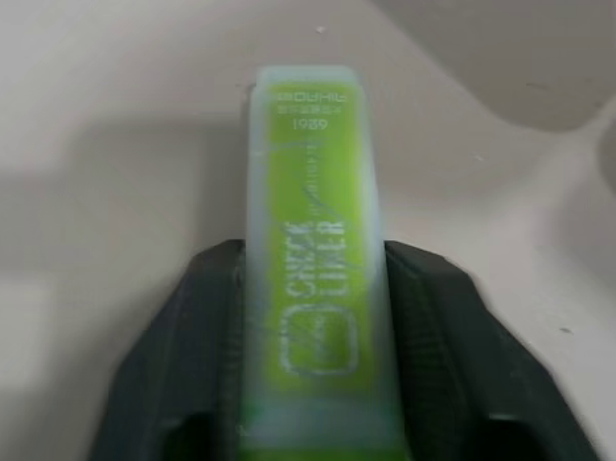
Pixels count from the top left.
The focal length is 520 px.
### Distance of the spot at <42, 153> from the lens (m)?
0.118 meters

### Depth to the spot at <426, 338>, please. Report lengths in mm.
73 millimeters

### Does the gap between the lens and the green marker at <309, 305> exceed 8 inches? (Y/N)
N

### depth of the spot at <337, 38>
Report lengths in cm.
13.4 centimeters

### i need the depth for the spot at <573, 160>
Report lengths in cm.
11.9 centimeters

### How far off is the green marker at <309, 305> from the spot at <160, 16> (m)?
0.104 meters

